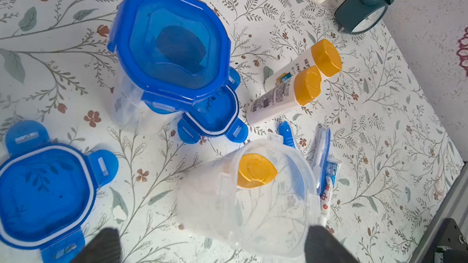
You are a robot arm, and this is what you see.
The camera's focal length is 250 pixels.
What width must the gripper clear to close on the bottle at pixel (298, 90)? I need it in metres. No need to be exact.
0.03 m
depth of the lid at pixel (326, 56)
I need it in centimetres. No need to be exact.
30 cm
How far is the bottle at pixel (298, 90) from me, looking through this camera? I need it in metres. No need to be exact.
0.27 m
